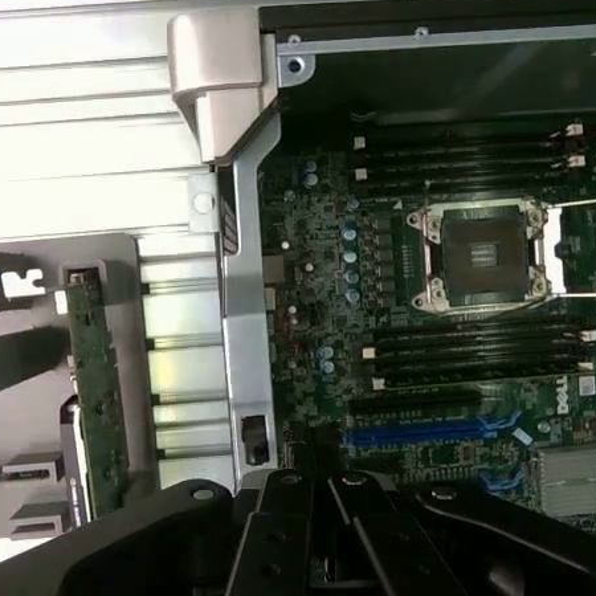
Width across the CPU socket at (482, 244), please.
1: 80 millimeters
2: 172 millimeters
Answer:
1
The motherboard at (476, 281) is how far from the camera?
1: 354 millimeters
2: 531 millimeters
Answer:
1
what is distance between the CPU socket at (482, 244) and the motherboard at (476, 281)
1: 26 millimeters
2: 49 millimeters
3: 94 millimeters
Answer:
1
